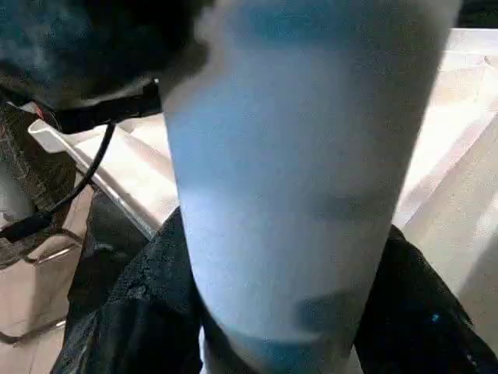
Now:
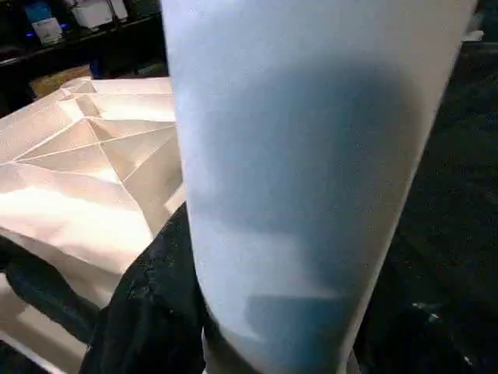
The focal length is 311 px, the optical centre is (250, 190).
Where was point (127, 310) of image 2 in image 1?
on the gripper
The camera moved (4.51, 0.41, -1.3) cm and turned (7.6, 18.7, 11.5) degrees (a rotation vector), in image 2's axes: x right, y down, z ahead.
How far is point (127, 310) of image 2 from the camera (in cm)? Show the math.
Match in image 1: it moves with the camera, so can't triangulate
Depth by eye ≈ 6.0 cm
